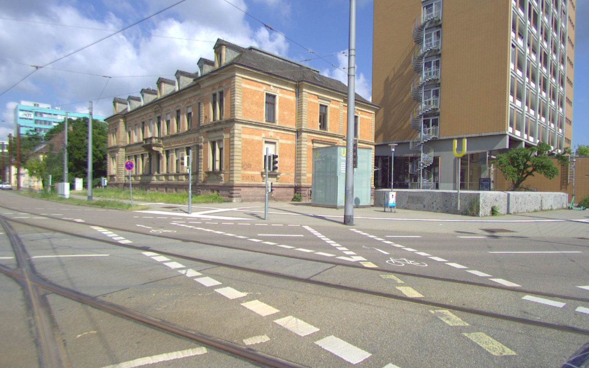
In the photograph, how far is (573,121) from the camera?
66.3 m

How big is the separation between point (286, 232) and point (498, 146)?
121 feet

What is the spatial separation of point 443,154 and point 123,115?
144ft

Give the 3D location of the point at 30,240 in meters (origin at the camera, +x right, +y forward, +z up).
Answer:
(-6.59, 8.68, -1.35)

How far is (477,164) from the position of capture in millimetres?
45073

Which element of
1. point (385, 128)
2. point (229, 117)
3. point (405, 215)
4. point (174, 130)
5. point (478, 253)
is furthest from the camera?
point (385, 128)

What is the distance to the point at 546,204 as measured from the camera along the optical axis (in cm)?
2522

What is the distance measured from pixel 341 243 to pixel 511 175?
4080cm

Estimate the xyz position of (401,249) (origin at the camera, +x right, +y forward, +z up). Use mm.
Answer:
(2674, 8731, -1577)

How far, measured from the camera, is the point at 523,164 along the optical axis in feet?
120

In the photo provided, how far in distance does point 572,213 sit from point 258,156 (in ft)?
73.6

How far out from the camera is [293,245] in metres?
8.84

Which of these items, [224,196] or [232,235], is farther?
[224,196]

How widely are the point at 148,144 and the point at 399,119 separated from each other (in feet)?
107

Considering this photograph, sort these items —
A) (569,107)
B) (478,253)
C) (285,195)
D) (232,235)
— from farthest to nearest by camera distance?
(569,107) → (285,195) → (232,235) → (478,253)

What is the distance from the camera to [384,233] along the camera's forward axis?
40.4 ft

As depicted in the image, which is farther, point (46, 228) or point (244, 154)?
point (244, 154)

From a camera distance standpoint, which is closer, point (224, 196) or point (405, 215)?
point (405, 215)

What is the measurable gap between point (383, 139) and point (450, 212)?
100ft

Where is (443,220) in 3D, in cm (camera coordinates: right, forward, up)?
(732, 1710, -174)

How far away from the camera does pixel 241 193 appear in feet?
94.5

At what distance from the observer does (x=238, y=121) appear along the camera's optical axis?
93.6ft

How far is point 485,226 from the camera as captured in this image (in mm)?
15645
